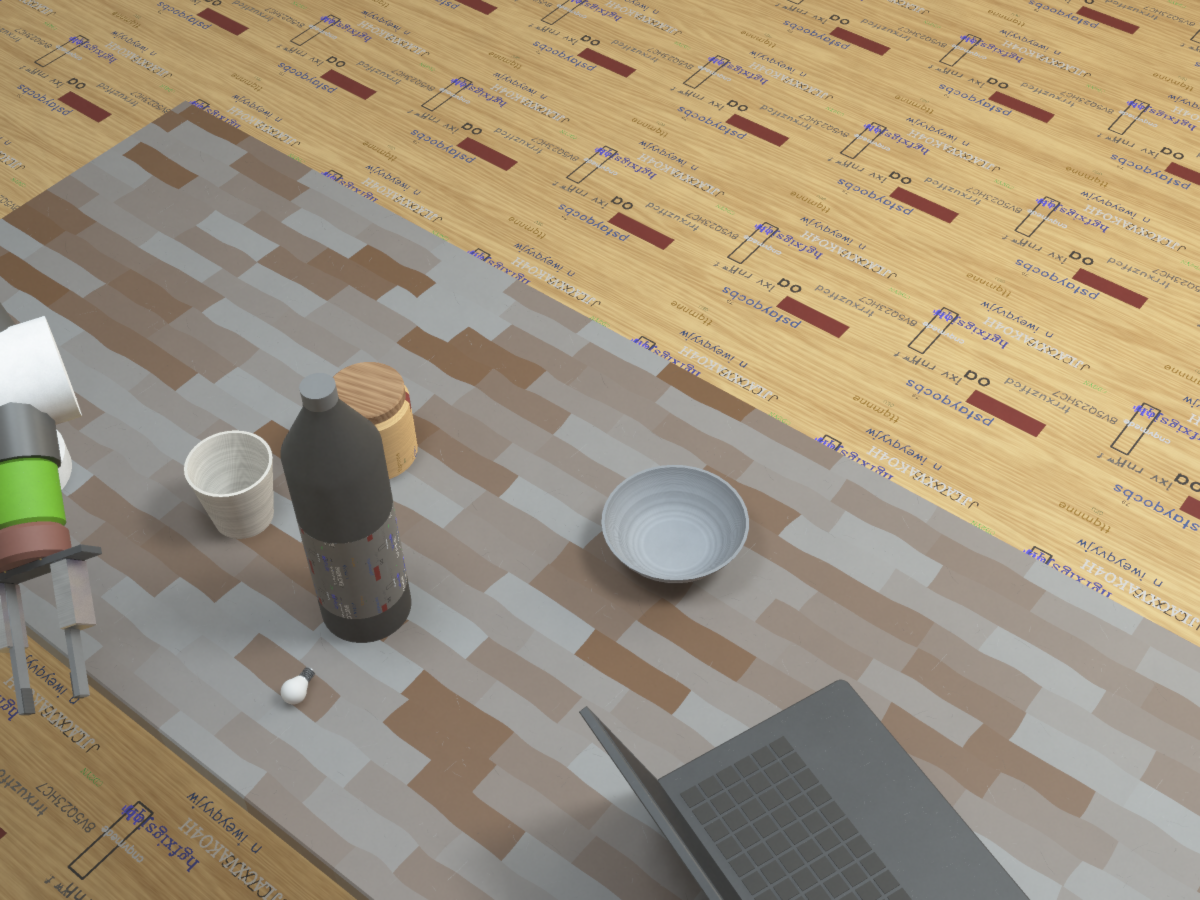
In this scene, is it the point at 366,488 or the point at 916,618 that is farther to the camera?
the point at 916,618

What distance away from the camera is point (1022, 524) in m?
2.489

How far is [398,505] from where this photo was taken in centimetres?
161.2

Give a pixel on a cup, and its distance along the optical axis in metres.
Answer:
[233, 473], 1.603 metres

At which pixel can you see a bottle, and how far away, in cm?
[346, 515], 135.6 cm

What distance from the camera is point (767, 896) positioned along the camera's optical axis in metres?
1.309

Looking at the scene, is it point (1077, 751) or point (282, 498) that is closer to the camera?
point (1077, 751)

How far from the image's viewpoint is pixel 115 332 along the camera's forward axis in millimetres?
1788

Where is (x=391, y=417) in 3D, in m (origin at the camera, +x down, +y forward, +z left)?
(-0.033, 1.573, 0.209)

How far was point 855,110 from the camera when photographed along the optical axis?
10.522ft

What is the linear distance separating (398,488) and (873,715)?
1.772ft

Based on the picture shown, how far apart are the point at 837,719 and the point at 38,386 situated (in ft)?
2.437

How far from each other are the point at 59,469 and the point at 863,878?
901 mm

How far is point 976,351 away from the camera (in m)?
2.745

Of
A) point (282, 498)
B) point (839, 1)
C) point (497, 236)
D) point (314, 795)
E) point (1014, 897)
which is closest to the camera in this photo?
point (1014, 897)

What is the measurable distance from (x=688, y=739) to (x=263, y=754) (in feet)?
1.267

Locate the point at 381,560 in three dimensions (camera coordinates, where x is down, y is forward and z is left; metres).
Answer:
(0.100, 1.423, 0.199)

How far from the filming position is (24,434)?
1.194 metres

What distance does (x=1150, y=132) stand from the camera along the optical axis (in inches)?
123.68
